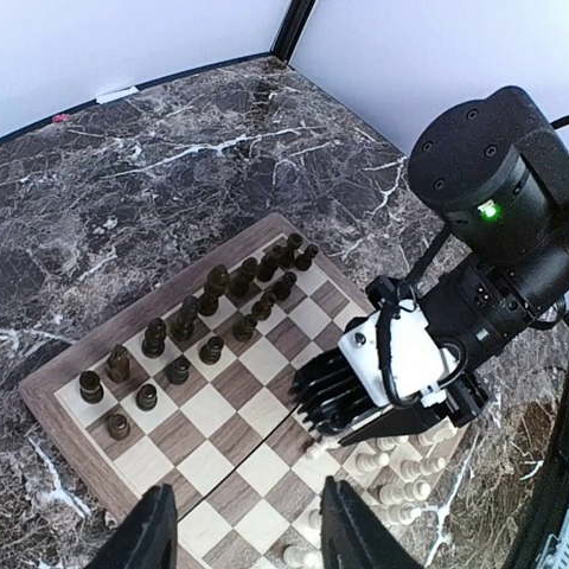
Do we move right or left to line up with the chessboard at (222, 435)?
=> left
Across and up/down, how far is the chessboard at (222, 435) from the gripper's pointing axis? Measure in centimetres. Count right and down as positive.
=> [-1.6, 12.2]
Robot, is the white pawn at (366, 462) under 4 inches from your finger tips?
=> No
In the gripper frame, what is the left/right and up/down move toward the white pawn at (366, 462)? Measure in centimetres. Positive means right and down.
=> [9.4, 15.1]
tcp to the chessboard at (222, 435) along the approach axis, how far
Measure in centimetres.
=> 14.7
